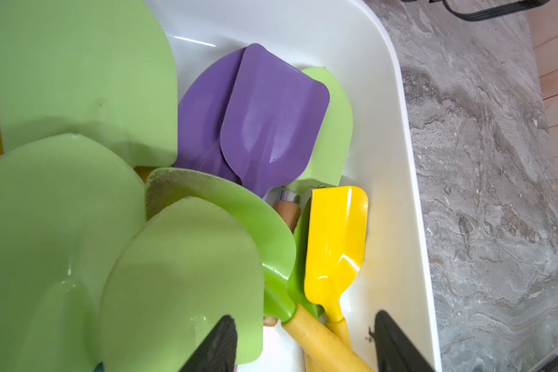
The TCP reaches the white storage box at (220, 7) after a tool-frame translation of 57mm left, 114mm up and 136mm forward.
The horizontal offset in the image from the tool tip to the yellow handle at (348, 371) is 28mm right.
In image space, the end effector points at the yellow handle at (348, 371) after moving down.
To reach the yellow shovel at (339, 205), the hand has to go right.
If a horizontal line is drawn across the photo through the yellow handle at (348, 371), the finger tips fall above it.
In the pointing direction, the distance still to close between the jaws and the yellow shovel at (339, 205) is 104mm.
